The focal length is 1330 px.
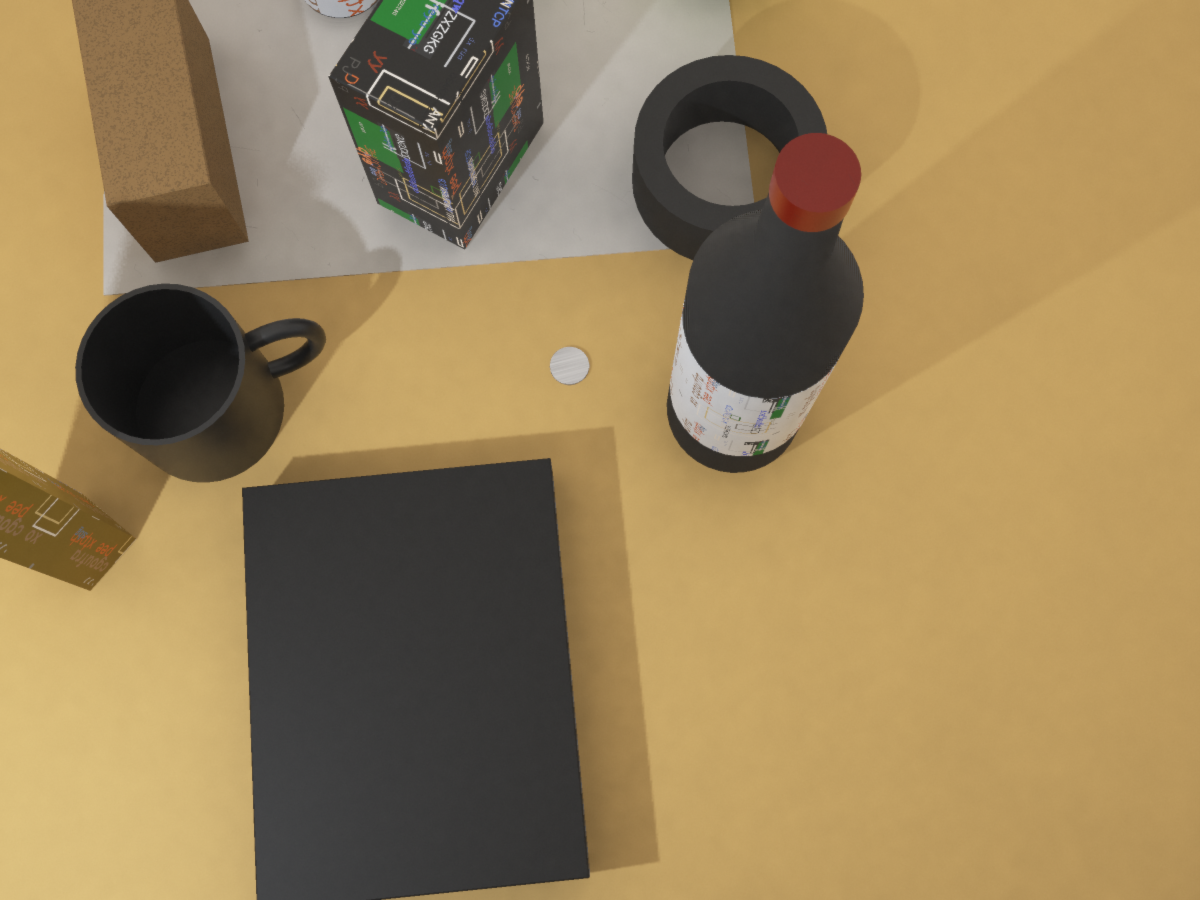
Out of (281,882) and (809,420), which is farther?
(809,420)

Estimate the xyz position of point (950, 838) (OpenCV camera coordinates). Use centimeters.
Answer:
(18.4, 20.4, 69.7)

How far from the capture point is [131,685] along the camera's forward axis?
0.72m

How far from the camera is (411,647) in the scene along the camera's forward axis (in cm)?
68.2

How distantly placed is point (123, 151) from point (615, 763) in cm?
41.6

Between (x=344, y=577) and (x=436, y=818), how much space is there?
13.1cm

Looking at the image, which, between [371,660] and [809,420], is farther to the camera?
[809,420]

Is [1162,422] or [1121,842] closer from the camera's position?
[1121,842]

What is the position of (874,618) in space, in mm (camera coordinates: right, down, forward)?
(150, 92, 725)

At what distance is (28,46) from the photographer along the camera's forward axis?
31.82 inches

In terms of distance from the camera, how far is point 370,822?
66.1 cm

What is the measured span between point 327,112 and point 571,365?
0.709 feet

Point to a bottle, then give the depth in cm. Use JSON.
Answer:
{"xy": [768, 312], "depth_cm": 53.5}

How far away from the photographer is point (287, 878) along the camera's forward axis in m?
0.66

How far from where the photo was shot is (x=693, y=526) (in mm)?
737

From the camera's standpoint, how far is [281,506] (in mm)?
700

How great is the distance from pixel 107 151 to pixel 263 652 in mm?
277

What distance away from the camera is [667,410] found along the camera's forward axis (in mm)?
747
